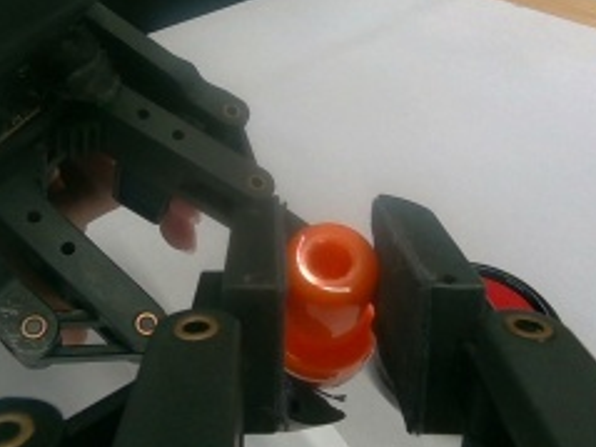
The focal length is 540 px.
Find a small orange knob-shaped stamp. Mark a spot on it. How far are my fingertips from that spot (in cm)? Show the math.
Where the fingertips would meet: at (323, 243), depth ≈ 11.2 cm
Small orange knob-shaped stamp: at (330, 260), depth ≈ 9.6 cm
Forward = object depth − fingertip depth = 9.6 − 11.2 = -1.6 cm
Right of the fingertips ≈ 0.0 cm
Down from the fingertips ≈ 0.2 cm
Straight-line distance = √(forward² + right² + down²) = √((-1.6)² + 0.0² + 0.2²) = 1.6 cm
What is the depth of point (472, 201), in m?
0.27
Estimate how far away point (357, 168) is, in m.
0.30
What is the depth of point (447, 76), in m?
0.37
